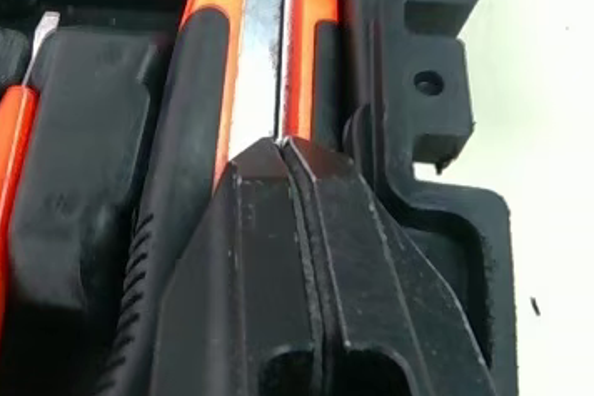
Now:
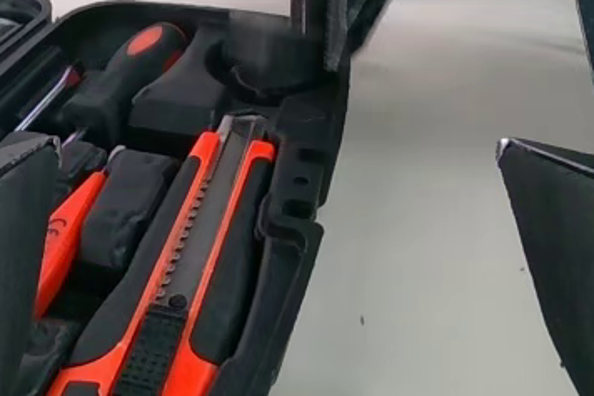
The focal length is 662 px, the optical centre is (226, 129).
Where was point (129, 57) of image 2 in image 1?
out of view
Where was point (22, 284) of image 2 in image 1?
on the gripper
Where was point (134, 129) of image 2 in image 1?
out of view
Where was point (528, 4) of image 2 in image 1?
out of view
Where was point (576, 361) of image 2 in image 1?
on the gripper
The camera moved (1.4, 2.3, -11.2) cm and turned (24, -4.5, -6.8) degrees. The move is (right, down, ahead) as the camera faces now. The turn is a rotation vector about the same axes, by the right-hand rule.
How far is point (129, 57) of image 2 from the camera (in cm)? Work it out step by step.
Same point in image 1: out of view, so can't triangulate
Depth by eye ≈ 28.1 cm
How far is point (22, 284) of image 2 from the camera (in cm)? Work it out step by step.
Same point in image 1: it moves with the camera, so can't triangulate
Depth by eye ≈ 8.7 cm
